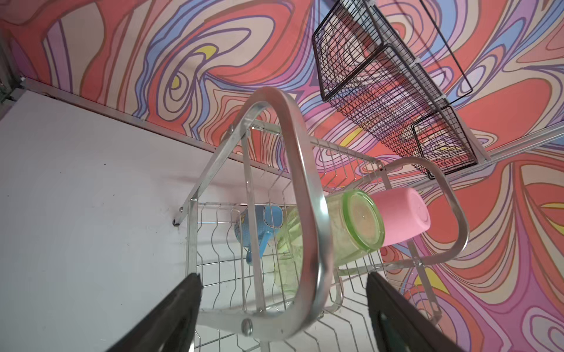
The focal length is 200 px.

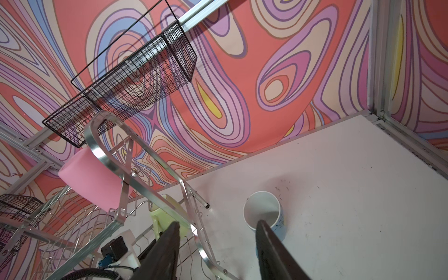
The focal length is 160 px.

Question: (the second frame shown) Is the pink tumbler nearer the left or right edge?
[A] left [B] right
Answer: A

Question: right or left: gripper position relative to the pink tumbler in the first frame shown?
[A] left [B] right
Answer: A

